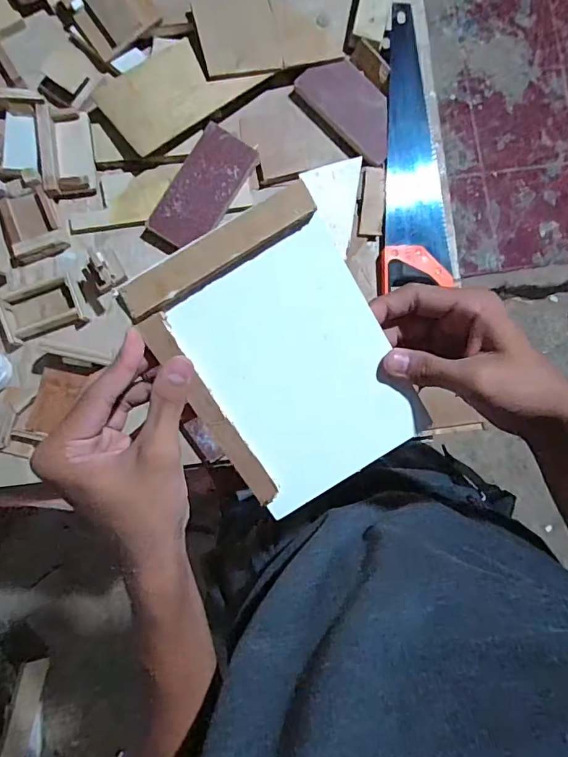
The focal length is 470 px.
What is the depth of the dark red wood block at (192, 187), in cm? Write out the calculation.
Edge pixels: (236, 137), (163, 252)
True span: about 21.3 cm
Apparent span = sqrt((236 - 163)^2 + (252 - 137)^2) = 136 px
Distance from the camera = focal length * true span / apparent span = 470 * 21.3 / 136 = 73.6 cm
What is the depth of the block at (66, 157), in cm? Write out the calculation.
Edge pixels: (46, 103), (57, 199)
True span: about 14.9 cm
Apparent span = sqrt((57 - 46)^2 + (199 - 103)^2) = 97 px
Distance from the camera = focal length * true span / apparent span = 470 * 14.9 / 97 = 72.2 cm
